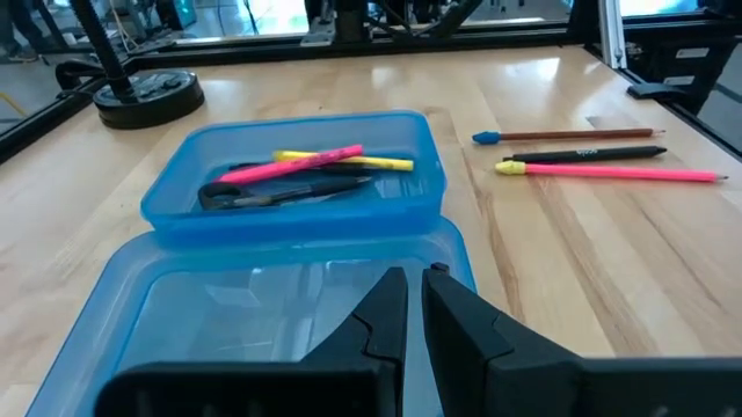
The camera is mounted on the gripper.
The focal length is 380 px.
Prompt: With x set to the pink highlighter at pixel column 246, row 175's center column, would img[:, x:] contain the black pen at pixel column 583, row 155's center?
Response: yes

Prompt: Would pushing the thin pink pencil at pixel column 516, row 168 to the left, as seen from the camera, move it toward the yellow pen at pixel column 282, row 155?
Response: yes

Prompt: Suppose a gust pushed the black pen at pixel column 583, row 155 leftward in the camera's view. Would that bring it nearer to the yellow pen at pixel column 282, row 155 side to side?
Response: yes

